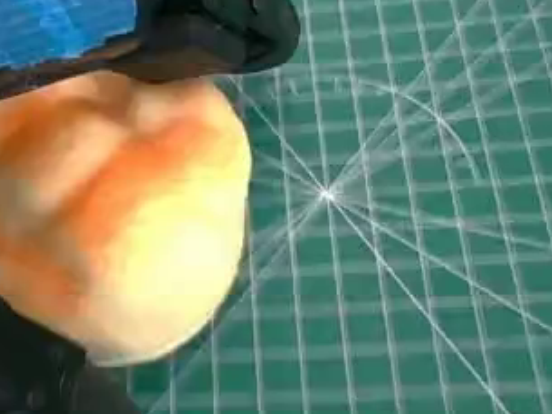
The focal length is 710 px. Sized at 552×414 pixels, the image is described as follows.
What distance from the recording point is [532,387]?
15.8cm

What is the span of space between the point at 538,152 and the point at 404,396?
6.9cm

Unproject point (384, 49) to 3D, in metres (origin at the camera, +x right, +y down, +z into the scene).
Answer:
(0.028, -0.042, 0.198)

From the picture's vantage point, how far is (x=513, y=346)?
0.162m

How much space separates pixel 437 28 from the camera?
0.200 meters

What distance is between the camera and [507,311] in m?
0.165

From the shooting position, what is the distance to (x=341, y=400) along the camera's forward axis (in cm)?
15.6

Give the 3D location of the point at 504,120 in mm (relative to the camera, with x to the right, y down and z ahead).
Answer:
(55, -21, 187)

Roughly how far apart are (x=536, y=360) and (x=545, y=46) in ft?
0.274

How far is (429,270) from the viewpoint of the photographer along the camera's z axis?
0.170 metres

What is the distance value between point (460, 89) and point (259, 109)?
0.166ft

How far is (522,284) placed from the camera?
168 mm

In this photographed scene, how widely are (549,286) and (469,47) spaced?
2.62 inches

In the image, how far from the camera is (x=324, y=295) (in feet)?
0.548

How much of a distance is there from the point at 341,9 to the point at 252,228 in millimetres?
70

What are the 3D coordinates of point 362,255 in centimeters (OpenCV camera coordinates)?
(2.0, 1.2, 17.1)

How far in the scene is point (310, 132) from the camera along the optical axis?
187 millimetres

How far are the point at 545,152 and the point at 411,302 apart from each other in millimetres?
51
